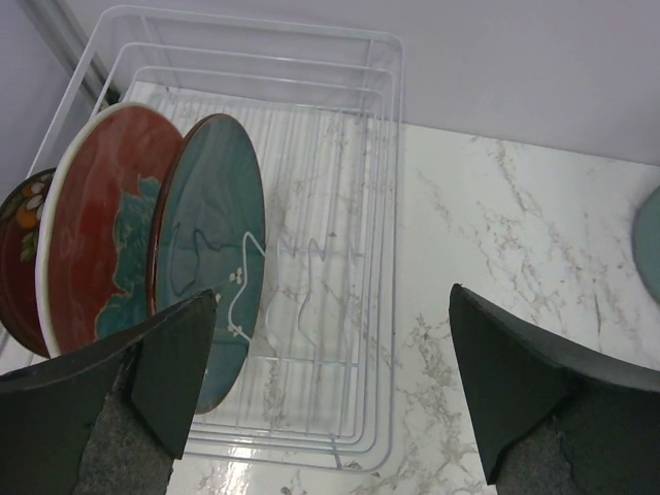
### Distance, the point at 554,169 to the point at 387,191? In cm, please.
21.7 centimeters

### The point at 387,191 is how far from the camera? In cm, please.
47.8 centimeters

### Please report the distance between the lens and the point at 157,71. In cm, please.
49.8 centimeters

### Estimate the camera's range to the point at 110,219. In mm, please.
281 millimeters

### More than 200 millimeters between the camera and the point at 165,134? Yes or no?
yes

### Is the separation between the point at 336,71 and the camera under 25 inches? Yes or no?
yes

